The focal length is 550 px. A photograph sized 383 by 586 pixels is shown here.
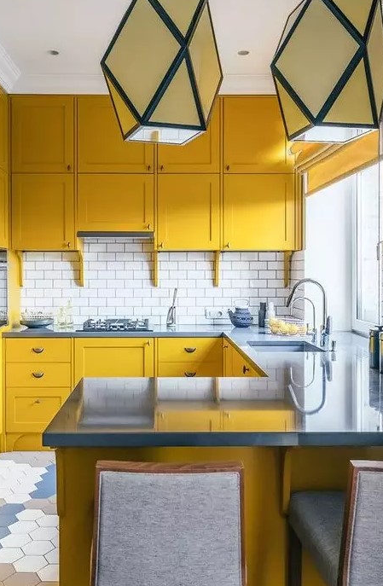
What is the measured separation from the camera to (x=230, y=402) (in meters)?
1.82

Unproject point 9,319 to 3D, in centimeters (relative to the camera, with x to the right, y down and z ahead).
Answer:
(-139, 20, 420)

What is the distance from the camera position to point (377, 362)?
2443 mm

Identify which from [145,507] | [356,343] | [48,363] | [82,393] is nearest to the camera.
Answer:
[145,507]

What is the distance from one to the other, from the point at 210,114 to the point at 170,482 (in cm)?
100

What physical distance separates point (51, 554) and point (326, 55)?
244 centimetres

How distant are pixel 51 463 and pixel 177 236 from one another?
188 centimetres

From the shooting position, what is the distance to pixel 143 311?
4.55 m

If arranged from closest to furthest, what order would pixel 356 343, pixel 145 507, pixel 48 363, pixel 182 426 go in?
pixel 145 507 → pixel 182 426 → pixel 356 343 → pixel 48 363

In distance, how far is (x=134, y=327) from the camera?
4.10 meters

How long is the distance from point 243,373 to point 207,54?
2050 mm

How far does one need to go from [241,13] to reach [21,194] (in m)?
2.07

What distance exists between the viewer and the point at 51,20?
3.22 m

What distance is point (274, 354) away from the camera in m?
2.90

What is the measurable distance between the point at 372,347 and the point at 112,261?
256 cm

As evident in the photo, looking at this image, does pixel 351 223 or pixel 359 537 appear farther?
pixel 351 223

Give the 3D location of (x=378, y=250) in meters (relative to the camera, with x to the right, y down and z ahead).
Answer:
(0.98, -0.23, 2.91)

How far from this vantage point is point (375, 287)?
359cm

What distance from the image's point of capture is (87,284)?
4525mm

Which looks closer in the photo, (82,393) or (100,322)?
(82,393)

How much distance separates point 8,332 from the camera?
13.2 feet

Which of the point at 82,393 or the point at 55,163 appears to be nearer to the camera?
the point at 82,393

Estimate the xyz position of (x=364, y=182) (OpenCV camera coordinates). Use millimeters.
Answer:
(1180, -757, 3752)
